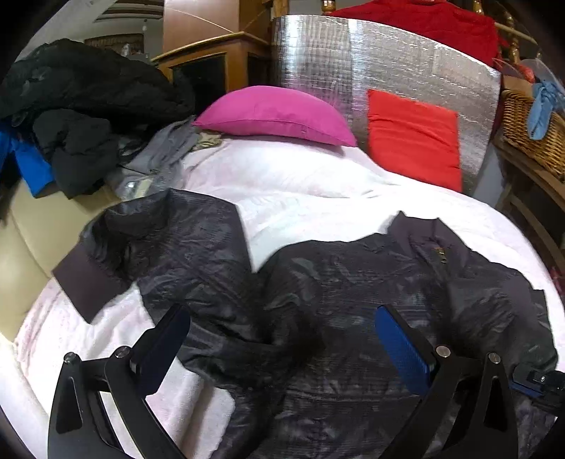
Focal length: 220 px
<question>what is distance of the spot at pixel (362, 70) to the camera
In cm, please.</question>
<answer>63.2cm</answer>
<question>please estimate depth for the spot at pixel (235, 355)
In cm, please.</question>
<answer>15.4cm</answer>
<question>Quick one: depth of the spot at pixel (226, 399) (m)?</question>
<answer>0.163m</answer>
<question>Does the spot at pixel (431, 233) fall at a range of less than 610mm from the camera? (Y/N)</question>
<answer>Y</answer>
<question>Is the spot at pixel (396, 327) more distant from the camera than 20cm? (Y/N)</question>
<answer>N</answer>
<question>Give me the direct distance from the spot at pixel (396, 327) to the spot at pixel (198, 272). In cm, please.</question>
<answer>18.8cm</answer>
